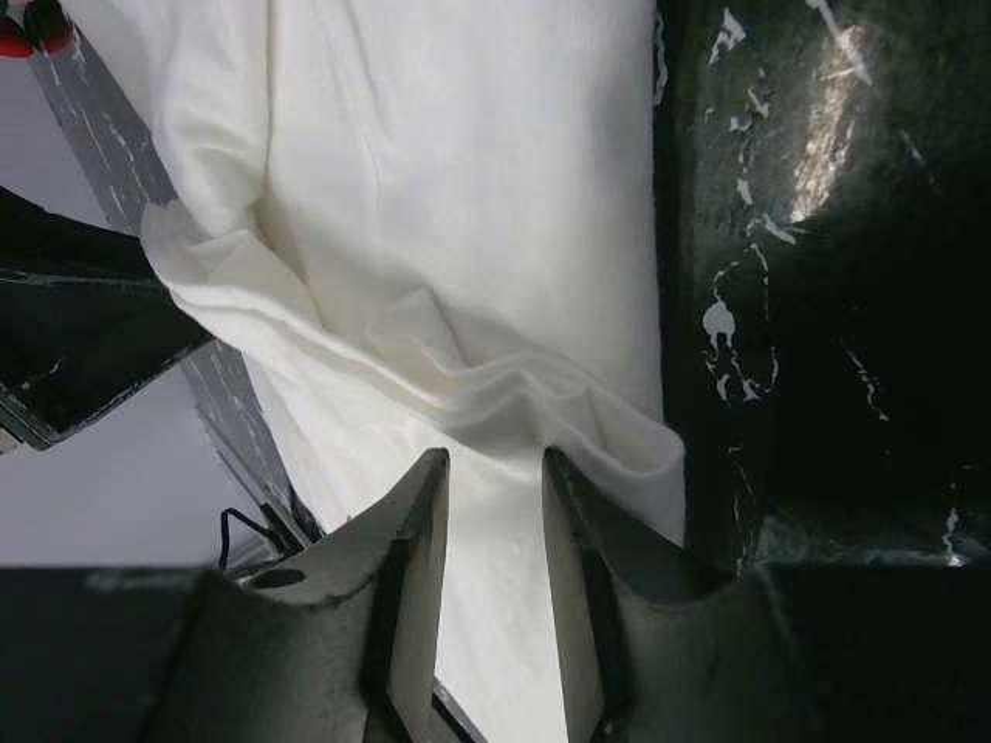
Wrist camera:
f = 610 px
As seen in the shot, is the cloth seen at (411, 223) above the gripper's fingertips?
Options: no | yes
yes

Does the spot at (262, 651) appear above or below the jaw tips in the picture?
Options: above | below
below

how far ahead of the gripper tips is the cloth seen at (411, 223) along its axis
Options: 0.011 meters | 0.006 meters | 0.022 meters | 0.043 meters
0.043 meters

